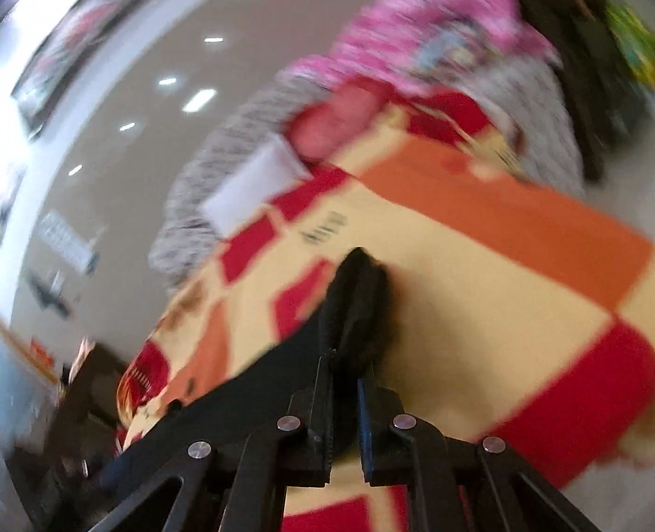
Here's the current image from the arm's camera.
- What's the depth of pixel (263, 282) in this frame?
- The distance from the camera to pixel (263, 282) is 362 mm.
- Compute the depth of pixel (292, 110) in camera coordinates.
- The estimated depth of pixel (292, 110) from the camera is 1004 mm.
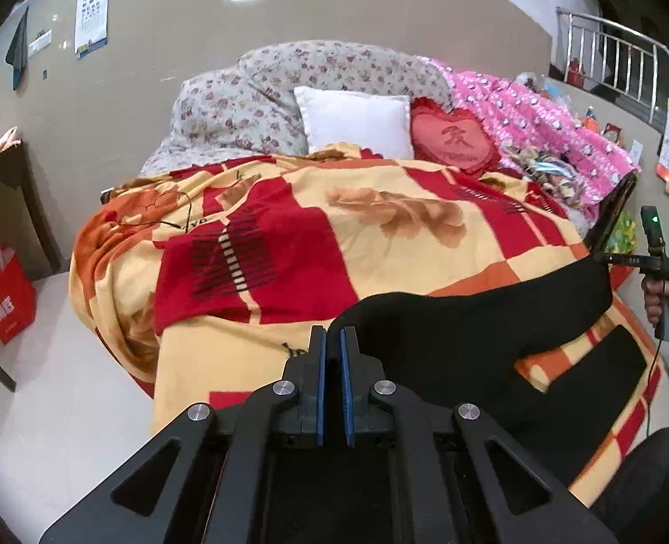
- What's the depth of pixel (284, 66) in this frame?
- The distance from the camera to pixel (284, 66) is 702 mm.
- Compute the depth of pixel (400, 84) in camera coordinates.
- The estimated depth of pixel (400, 84) from the camera is 838 mm.
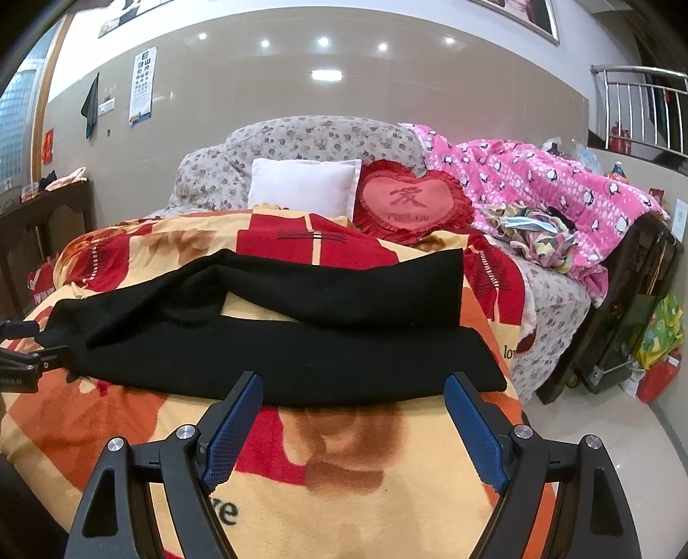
- What's the depth of pixel (405, 191) in this frame?
- The distance from the camera to pixel (405, 191) is 910 mm.
- Compute the depth of pixel (330, 442) in camera coordinates.
- The estimated depth of pixel (330, 442) from the camera is 175 mm.
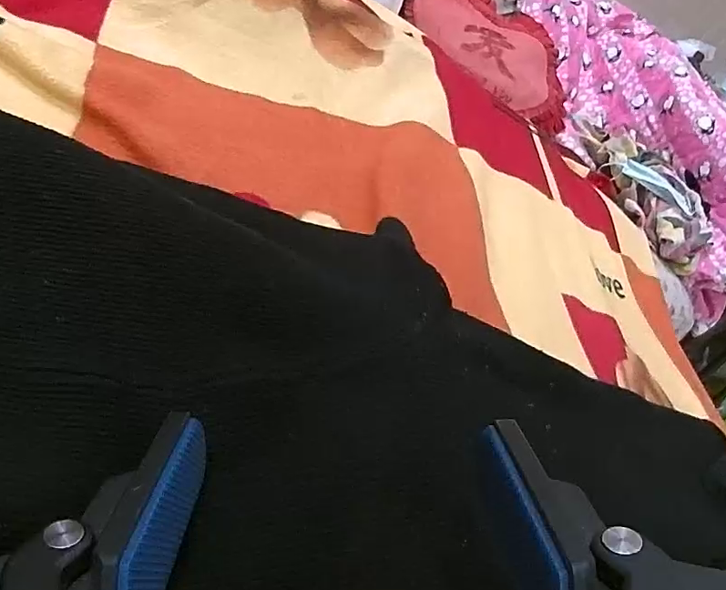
- What's the depth of pixel (430, 579) in this frame?
- The distance from the camera to pixel (430, 579) is 129 mm.
- Compute the depth of pixel (531, 138) in camera coordinates.
- The estimated depth of pixel (531, 138) from the camera is 481 mm.
